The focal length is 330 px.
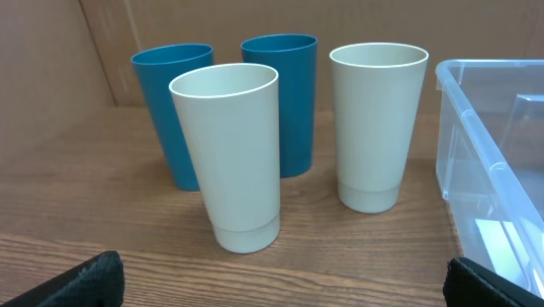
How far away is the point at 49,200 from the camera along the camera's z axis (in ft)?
1.45

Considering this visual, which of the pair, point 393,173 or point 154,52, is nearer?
point 393,173

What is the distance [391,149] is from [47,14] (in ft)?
2.08

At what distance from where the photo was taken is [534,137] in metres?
0.38

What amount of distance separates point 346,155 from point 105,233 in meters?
0.28

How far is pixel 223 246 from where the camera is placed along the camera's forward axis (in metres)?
0.34

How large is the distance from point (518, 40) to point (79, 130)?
2.534ft

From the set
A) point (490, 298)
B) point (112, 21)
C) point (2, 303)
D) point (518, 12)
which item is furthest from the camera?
point (112, 21)

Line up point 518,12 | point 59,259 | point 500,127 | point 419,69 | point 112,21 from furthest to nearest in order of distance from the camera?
1. point 112,21
2. point 518,12
3. point 500,127
4. point 59,259
5. point 419,69

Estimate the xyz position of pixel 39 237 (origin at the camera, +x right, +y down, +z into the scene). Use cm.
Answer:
(-26.1, 9.5, 37.9)

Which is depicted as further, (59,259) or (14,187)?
(14,187)

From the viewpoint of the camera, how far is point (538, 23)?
464 mm

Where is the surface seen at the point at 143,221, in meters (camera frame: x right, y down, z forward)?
(-0.148, 0.078, 0.386)

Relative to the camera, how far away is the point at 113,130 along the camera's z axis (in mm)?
625

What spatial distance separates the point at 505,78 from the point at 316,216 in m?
0.26

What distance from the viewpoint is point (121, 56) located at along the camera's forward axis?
27.00 inches

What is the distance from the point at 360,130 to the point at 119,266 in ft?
0.83

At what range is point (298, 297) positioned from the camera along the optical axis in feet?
0.91

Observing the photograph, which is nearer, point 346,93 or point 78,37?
point 346,93

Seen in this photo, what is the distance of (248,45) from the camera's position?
39.7 centimetres

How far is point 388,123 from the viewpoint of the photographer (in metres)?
0.30

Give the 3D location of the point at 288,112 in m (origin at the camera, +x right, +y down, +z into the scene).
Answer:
(0.020, -0.047, 0.386)

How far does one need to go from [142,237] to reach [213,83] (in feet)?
0.61
